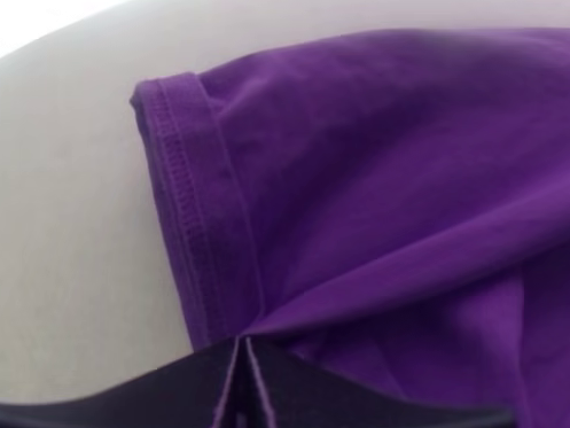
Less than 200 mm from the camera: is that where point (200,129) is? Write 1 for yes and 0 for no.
1

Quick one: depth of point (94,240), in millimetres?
137 mm

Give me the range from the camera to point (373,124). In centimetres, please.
15 cm

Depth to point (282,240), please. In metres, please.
0.13 m

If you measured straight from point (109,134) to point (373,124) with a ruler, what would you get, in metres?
0.11 m

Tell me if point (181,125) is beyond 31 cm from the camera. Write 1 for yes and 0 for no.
0

